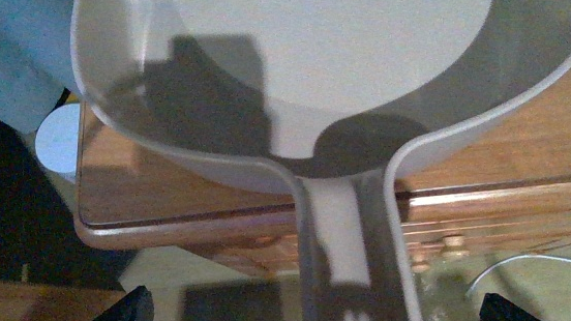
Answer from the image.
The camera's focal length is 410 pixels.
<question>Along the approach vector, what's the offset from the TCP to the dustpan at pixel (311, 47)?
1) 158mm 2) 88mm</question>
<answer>1)</answer>
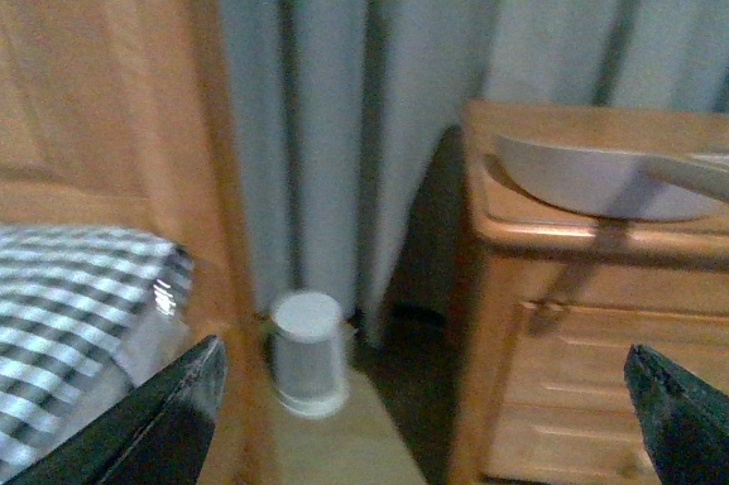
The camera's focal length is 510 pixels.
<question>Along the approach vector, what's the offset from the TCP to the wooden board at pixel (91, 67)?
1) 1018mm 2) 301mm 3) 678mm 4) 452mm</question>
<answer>2)</answer>
